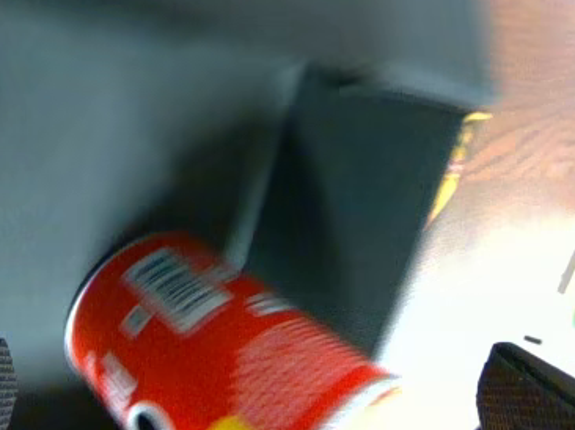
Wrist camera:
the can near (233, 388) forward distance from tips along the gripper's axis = 32 mm
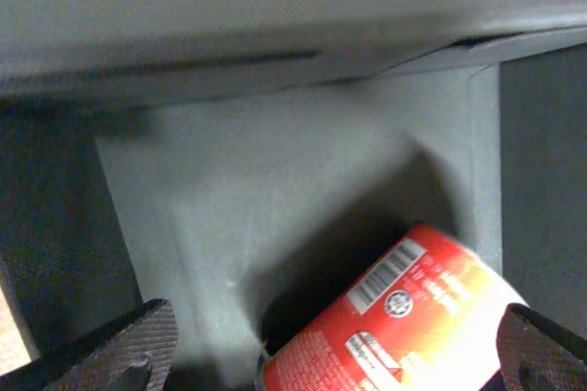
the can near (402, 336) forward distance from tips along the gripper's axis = 23 mm
